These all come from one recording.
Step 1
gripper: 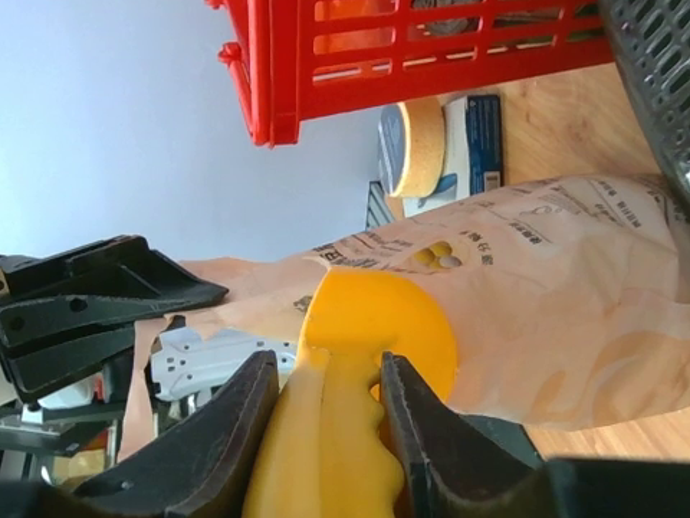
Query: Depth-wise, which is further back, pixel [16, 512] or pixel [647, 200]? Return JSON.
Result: {"value": "pixel [647, 200]"}
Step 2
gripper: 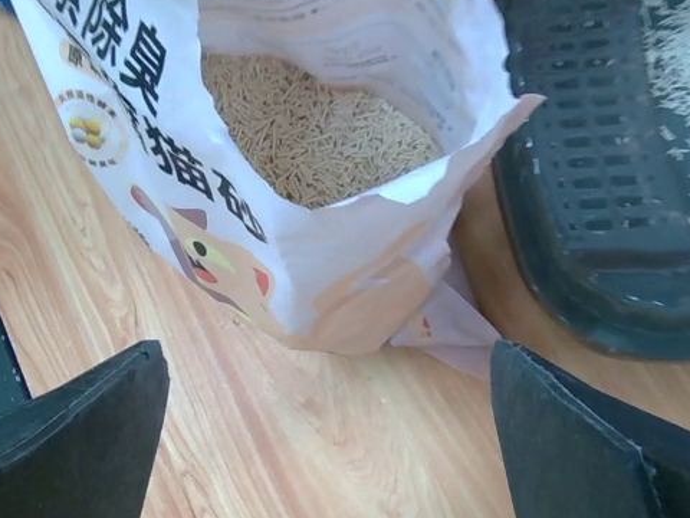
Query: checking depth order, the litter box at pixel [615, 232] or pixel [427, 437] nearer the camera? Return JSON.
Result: {"value": "litter box at pixel [615, 232]"}
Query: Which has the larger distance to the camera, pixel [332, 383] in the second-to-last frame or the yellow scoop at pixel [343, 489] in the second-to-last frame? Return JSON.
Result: {"value": "pixel [332, 383] in the second-to-last frame"}
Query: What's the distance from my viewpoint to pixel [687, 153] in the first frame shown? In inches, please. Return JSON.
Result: {"value_in": 10.3}
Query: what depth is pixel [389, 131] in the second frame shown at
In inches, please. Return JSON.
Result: {"value_in": 12.6}
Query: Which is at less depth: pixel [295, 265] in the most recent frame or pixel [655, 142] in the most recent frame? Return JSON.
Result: {"value": "pixel [295, 265] in the most recent frame"}
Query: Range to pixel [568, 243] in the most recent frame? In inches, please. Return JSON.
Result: {"value_in": 10.6}
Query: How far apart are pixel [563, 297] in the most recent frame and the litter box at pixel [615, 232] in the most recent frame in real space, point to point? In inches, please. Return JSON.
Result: {"value_in": 1.4}
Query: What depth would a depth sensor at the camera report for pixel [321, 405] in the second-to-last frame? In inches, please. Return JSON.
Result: {"value_in": 4.4}
